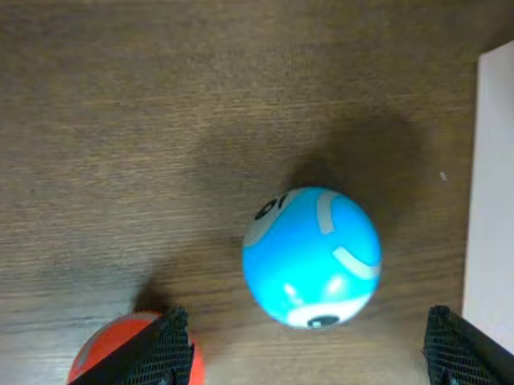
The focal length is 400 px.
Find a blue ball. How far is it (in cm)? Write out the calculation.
Pixel: (312, 254)
Endpoints: (312, 187), (312, 328)
Size in pixels = 328 - 187 = 141 px
Real size: about 5.7 cm
Depth = focal length * real size / size in pixels = 400 * 5.7 / 141 = 16.2 cm
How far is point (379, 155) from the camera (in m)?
0.20
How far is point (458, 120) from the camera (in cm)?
20.1
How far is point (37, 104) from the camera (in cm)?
20.5
